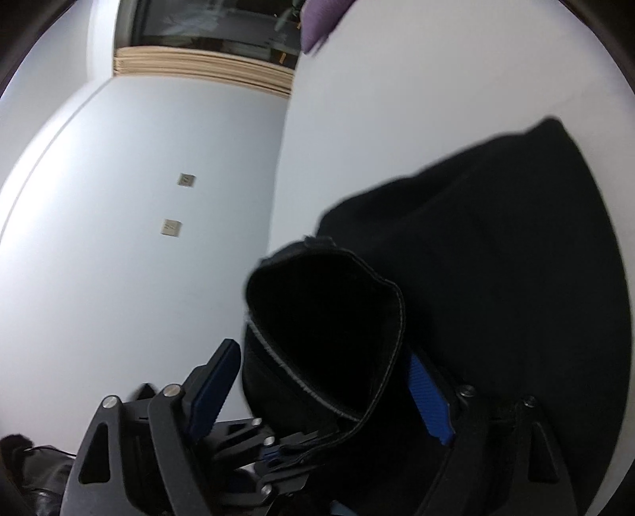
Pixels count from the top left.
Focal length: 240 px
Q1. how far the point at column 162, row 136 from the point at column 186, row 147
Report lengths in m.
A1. 0.239 meters

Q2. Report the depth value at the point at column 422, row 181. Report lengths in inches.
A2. 5.3 inches

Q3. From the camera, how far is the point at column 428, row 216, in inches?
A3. 4.9 inches

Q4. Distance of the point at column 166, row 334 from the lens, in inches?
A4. 38.8 inches

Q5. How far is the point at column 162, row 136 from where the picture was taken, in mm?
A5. 1278 millimeters

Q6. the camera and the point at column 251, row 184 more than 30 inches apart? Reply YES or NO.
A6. YES

